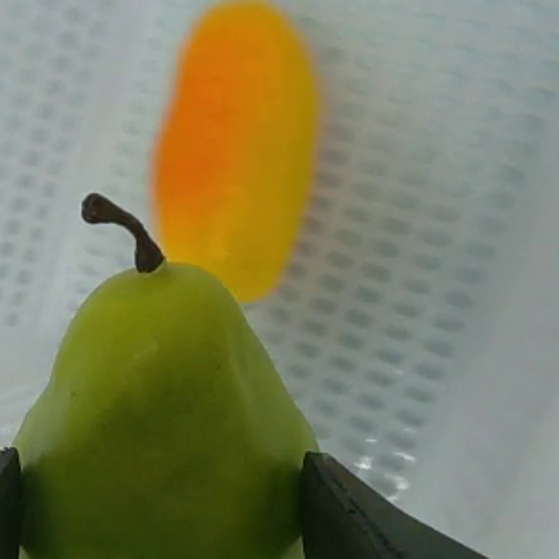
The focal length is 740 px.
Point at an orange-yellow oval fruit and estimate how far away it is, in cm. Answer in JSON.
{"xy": [237, 137], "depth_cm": 27.6}
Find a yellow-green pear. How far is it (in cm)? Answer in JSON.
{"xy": [162, 465], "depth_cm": 12.8}
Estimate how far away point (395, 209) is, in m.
0.292
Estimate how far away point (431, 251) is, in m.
0.287
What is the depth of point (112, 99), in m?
0.348
